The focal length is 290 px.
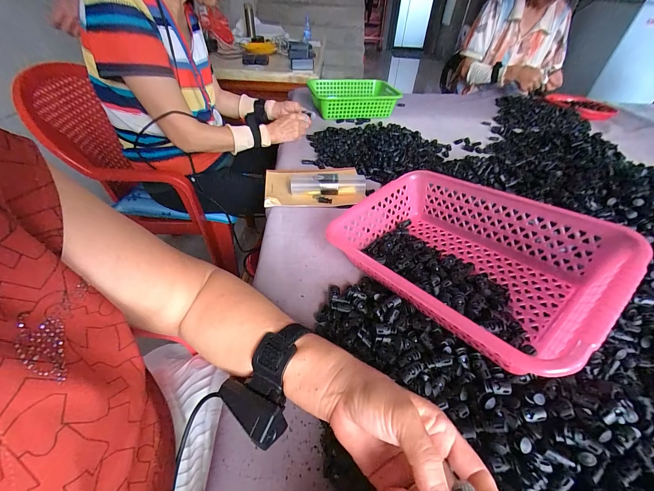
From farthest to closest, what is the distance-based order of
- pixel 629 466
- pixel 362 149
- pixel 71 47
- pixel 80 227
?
pixel 71 47
pixel 362 149
pixel 629 466
pixel 80 227

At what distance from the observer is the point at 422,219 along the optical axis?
0.502 m

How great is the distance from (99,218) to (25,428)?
5.56 inches

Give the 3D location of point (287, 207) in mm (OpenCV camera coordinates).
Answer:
(-78, -76, 561)

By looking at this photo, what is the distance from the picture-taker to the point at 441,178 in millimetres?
453

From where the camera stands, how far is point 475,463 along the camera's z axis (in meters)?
0.209

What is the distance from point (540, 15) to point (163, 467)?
1.650 m

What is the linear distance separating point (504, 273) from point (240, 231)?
71.6 centimetres

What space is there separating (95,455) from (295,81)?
1737mm

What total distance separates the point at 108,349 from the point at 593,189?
0.630m

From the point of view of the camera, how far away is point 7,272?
16.5cm

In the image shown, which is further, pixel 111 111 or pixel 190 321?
pixel 111 111

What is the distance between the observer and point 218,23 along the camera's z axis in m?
2.077

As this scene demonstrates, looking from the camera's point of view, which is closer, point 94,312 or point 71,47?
point 94,312

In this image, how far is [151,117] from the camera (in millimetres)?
665

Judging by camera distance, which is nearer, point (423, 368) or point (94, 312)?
point (94, 312)

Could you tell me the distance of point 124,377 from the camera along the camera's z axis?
0.217m

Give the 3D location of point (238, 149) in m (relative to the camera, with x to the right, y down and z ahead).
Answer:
(-0.235, -0.256, 0.764)

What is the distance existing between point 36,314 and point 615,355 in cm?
50.2

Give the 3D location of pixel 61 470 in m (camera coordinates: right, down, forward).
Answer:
(-0.154, 0.130, 0.166)

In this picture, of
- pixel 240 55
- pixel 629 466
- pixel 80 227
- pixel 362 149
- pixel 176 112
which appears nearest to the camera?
pixel 80 227

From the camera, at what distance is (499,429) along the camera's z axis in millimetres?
251

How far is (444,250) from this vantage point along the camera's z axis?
1.421ft
